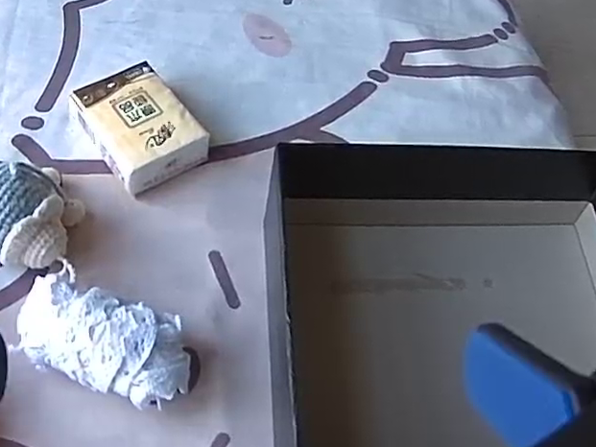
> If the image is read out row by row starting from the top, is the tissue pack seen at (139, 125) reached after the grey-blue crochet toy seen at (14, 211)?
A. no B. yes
A.
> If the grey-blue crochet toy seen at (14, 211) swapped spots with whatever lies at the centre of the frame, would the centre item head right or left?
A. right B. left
B.
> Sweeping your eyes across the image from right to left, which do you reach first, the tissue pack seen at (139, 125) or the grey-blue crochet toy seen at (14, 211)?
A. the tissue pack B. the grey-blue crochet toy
A.
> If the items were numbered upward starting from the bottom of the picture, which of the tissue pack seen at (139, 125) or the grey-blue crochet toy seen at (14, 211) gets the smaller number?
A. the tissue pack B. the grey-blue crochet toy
B.
